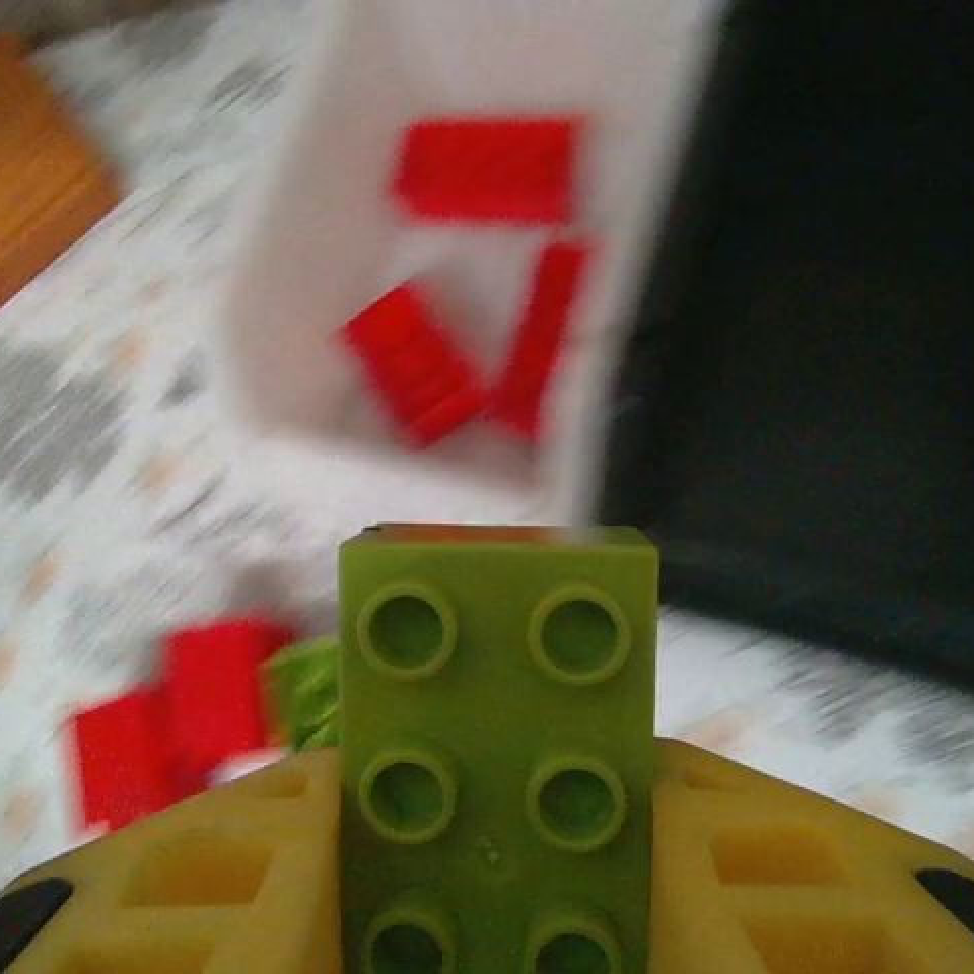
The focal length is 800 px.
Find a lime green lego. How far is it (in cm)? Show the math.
Location: (500, 644)
Endpoints: (341, 749), (656, 749)
Apparent size = 656 - 341 = 315 px
Real size ≈ 3.0 cm
Depth = focal length * real size / apparent size = 800 * 3.0 / 315 = 7.6 cm
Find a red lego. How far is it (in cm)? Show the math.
Location: (490, 171)
Endpoints: (396, 170), (575, 170)
Apparent size = 575 - 396 = 179 px
Real size ≈ 6.4 cm
Depth = focal length * real size / apparent size = 800 * 6.4 / 179 = 28.6 cm
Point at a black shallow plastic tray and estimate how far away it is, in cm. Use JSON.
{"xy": [865, 447], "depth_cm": 23.9}
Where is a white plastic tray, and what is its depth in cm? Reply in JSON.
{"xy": [390, 61], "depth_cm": 26.8}
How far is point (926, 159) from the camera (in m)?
0.254
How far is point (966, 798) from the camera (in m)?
0.212
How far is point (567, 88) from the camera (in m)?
0.270
